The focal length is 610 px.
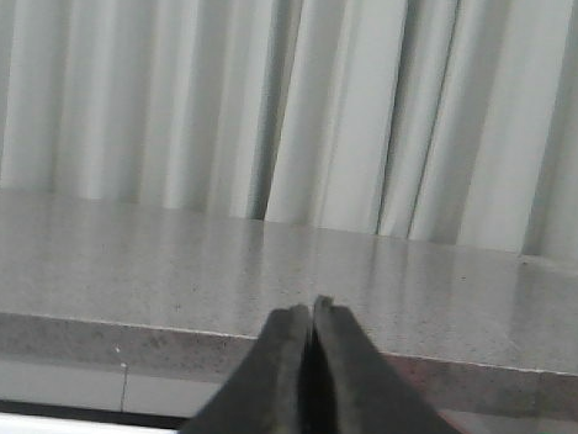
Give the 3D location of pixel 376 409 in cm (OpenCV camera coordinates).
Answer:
(1.1, 2.4, 7.6)

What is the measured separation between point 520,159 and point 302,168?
38.9cm

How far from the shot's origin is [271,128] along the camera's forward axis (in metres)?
1.14

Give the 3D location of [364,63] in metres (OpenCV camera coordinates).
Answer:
(0.135, -0.276, 1.085)

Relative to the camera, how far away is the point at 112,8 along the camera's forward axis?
1.08 m

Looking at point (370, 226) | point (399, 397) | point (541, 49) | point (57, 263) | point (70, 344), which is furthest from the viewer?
point (370, 226)

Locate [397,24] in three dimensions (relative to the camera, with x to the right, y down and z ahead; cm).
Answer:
(19.3, -34.2, 107.2)

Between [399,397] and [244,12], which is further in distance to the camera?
[244,12]

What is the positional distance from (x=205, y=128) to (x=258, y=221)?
199 mm

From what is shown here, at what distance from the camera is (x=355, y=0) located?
1076mm

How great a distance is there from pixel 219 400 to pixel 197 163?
108.4cm

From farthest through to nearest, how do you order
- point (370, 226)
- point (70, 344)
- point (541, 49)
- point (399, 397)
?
point (370, 226)
point (541, 49)
point (70, 344)
point (399, 397)

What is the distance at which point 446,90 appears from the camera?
3.456 feet

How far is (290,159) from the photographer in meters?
1.13

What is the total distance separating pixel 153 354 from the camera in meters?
0.55

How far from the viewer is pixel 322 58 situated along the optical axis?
1.11m

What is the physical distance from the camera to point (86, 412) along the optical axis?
0.57 meters

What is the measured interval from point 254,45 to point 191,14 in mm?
121

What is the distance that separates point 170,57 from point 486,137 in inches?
22.97

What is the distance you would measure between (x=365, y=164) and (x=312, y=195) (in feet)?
0.39

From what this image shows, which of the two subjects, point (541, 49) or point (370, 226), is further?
point (370, 226)

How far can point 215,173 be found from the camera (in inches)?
45.80

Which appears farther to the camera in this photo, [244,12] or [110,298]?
[244,12]
